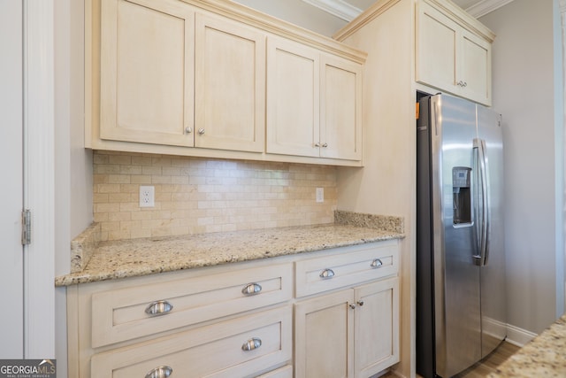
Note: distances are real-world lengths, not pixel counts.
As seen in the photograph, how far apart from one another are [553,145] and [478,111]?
700 mm

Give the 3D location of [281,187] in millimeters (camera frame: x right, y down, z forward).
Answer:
(-10, -14, 2074)

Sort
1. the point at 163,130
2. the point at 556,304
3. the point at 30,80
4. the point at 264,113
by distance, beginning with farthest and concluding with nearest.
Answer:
the point at 556,304, the point at 264,113, the point at 163,130, the point at 30,80

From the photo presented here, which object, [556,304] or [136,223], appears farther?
[556,304]

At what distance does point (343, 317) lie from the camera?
150 cm

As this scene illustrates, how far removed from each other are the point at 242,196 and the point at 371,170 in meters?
0.98

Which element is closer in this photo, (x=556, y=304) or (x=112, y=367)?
(x=112, y=367)

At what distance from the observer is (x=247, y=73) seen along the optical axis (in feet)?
5.16

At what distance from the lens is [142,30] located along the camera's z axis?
4.21ft

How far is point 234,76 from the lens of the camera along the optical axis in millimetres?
1533

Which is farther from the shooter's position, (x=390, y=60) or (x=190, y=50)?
(x=390, y=60)

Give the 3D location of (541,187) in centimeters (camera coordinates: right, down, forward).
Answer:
(200, -1, 205)

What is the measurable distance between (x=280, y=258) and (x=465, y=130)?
1523mm

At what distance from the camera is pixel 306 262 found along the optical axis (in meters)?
1.38

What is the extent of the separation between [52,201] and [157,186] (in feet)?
2.43

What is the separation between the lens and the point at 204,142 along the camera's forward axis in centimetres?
145

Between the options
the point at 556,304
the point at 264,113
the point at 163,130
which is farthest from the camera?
the point at 556,304

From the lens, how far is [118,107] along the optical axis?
4.05 feet

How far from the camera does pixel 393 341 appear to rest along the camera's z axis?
1712 mm

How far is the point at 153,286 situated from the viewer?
1010 millimetres

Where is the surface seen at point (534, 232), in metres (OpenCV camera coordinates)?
(1.98, 0.34, 2.08)

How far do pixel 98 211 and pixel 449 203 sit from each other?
207 cm

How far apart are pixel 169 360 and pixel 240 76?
1.44 meters
